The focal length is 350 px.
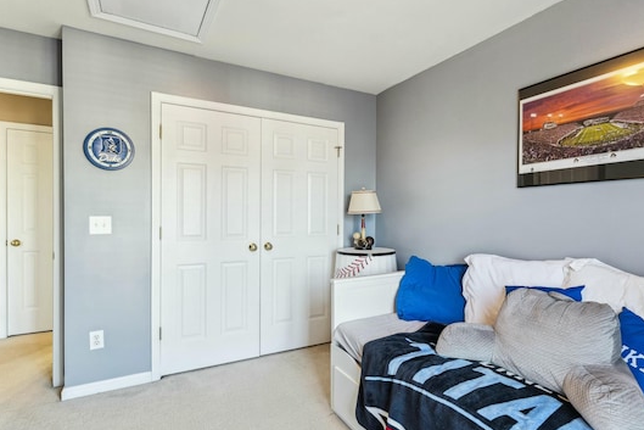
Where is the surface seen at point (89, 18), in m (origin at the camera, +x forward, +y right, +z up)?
(2.14, -1.37, 1.15)

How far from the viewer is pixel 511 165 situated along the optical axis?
7.02 feet

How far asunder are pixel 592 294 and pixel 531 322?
0.44m

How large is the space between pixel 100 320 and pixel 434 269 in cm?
219

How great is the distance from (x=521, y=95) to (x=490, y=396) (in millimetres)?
1709

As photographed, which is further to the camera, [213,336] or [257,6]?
[213,336]

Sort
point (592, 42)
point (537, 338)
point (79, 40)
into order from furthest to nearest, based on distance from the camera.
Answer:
1. point (79, 40)
2. point (592, 42)
3. point (537, 338)

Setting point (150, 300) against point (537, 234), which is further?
point (150, 300)

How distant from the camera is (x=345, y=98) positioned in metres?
3.21

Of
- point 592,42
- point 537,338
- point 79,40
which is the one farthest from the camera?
point 79,40

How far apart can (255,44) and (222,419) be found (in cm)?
235

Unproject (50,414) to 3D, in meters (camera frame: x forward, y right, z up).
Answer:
(2.01, -1.55, -1.15)

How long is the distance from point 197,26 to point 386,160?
5.95ft

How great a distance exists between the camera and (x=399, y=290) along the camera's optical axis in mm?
2221

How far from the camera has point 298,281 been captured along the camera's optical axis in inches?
118

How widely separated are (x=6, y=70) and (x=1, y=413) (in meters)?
2.06

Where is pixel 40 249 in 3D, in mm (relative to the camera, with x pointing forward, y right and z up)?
(3387, -2675, -330)

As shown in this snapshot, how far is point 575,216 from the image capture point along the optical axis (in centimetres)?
182

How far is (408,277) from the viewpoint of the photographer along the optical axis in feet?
7.34

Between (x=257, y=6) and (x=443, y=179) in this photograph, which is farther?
(x=443, y=179)

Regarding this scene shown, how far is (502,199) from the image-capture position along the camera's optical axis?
7.19 feet

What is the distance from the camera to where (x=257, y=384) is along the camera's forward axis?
2368 millimetres

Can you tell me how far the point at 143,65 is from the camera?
243 cm
